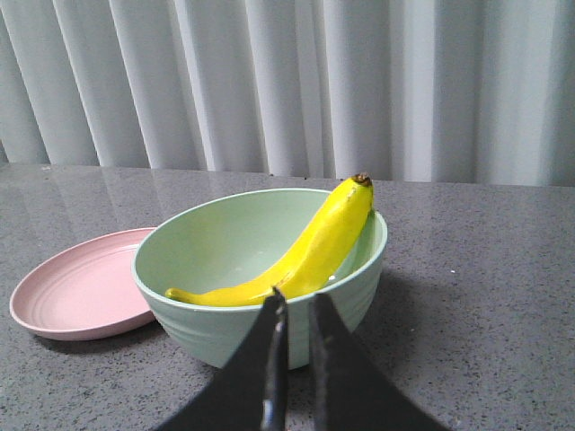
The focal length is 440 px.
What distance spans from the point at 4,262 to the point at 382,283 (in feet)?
1.609

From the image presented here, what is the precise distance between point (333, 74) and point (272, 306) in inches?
24.76

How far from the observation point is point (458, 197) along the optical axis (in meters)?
0.613

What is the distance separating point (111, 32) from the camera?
819mm

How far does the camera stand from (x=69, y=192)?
0.838 meters

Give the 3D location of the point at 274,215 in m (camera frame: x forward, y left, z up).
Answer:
(0.439, 0.017, -0.010)

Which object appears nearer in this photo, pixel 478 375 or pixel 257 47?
pixel 478 375

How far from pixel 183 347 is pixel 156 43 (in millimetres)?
649

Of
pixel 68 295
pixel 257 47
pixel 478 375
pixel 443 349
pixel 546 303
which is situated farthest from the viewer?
pixel 257 47

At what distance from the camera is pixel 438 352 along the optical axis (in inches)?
13.58

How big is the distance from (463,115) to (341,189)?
0.374 meters

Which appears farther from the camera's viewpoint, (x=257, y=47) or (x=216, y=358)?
(x=257, y=47)

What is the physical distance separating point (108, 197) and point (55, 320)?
1.261ft

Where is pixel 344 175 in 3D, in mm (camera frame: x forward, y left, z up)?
(754, -92, 53)

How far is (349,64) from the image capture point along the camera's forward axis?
0.670m

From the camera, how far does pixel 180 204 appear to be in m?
0.711

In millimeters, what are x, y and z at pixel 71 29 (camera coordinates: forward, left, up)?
(840, 416, 335)

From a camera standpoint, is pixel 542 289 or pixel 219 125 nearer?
pixel 542 289

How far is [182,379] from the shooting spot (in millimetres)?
348

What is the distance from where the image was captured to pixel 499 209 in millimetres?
563

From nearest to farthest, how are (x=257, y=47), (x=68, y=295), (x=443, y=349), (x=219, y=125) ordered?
(x=443, y=349), (x=68, y=295), (x=257, y=47), (x=219, y=125)

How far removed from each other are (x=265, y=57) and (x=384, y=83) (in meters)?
0.198

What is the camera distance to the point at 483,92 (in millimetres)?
632
